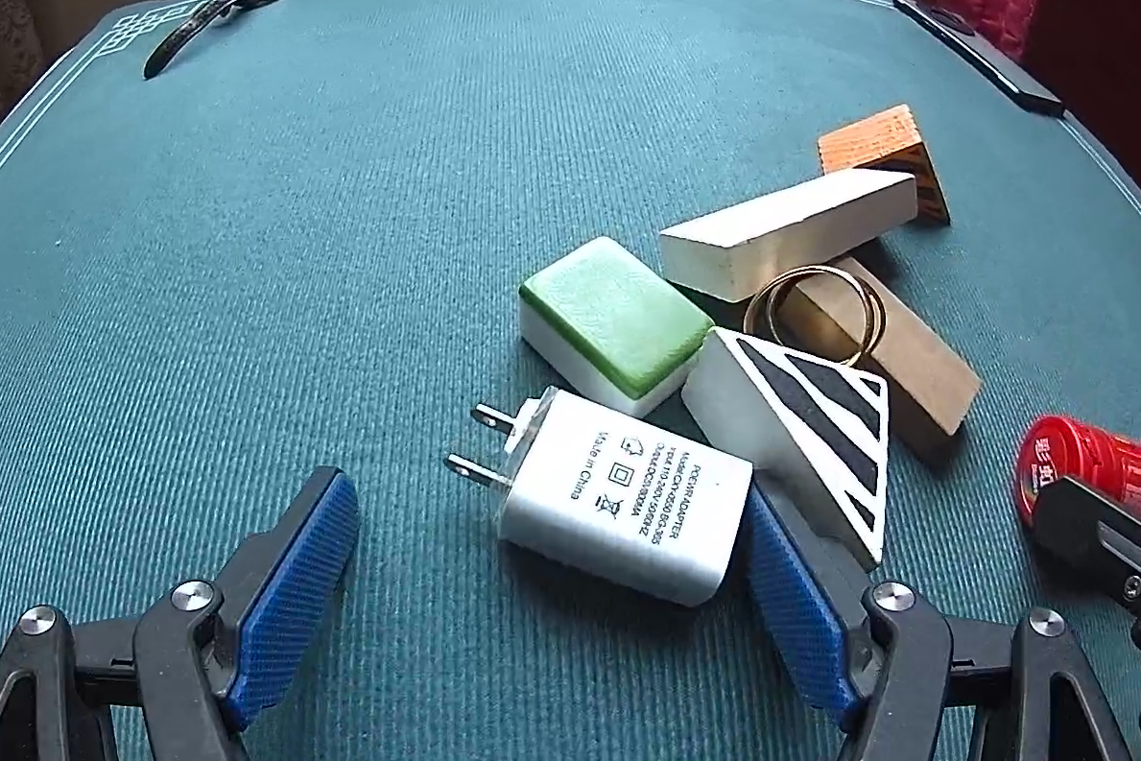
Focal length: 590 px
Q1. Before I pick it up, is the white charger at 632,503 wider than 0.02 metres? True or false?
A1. true

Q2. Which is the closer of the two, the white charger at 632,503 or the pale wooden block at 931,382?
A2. white charger

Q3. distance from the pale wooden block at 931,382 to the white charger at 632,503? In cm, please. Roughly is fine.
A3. 9

